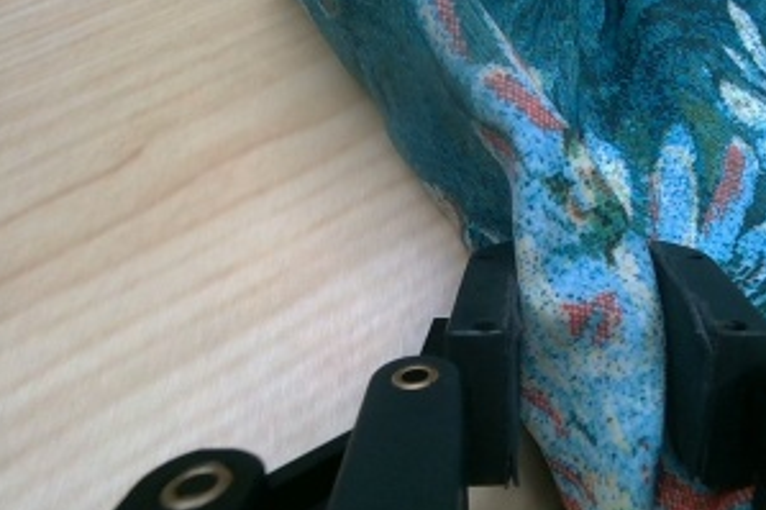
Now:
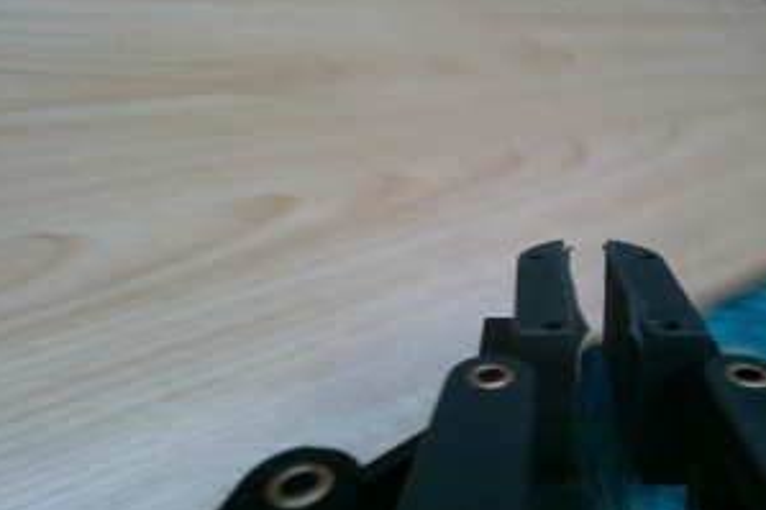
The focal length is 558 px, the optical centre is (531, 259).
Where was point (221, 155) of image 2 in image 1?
out of view
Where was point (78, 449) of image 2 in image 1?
out of view
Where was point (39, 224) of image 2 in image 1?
out of view
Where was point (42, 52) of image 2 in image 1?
out of view
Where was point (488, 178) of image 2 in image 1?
out of view
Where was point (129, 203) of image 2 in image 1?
out of view
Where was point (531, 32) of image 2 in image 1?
out of view
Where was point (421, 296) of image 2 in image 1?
[145, 7]
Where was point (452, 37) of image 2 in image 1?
out of view
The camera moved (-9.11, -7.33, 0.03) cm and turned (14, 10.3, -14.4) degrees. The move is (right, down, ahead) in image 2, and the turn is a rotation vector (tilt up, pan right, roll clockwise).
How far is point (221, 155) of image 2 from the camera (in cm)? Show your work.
Match in image 1: out of view, so can't triangulate
Depth ≈ 16.2 cm
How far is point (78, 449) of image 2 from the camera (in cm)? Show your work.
Match in image 1: out of view, so can't triangulate
Depth ≈ 10.3 cm
